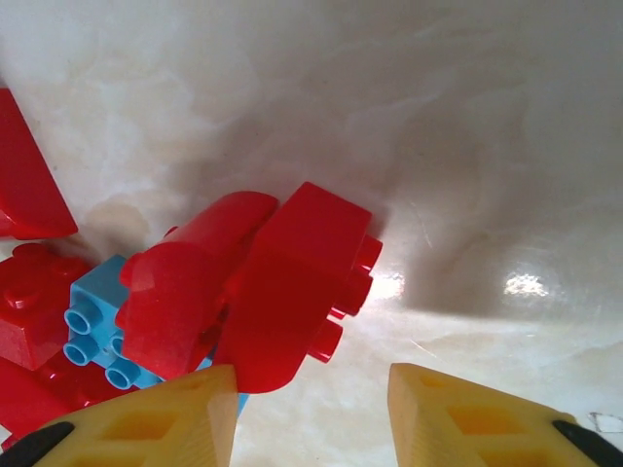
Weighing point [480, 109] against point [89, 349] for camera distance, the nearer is point [480, 109].
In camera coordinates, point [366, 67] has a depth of 0.08 m.
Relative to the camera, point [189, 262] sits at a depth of 0.08 m.
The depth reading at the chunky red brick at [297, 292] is 0.08 m.
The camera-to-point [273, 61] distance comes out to 0.09 m.
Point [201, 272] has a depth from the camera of 0.08 m.
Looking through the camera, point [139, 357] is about 0.10 m away.
